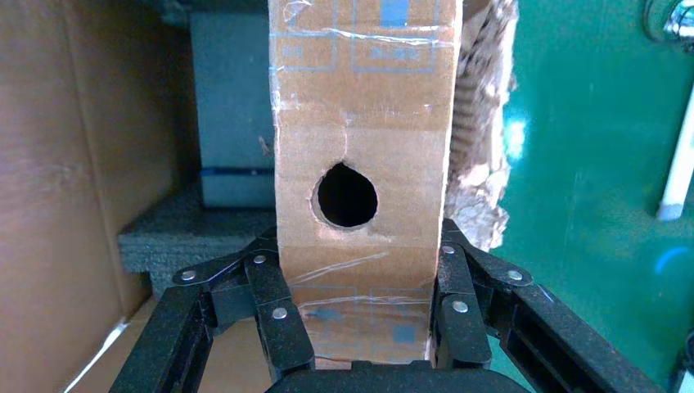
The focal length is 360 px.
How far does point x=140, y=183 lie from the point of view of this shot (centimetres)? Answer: 38 cm.
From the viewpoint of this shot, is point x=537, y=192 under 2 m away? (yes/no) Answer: yes
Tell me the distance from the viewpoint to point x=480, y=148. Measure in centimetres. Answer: Somewhere near 19 cm.
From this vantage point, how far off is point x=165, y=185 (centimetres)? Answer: 43 cm or so.
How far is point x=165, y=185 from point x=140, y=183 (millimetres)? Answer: Somewhere around 50 mm.
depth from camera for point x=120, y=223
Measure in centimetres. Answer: Point x=120, y=223 sits about 35 cm away.
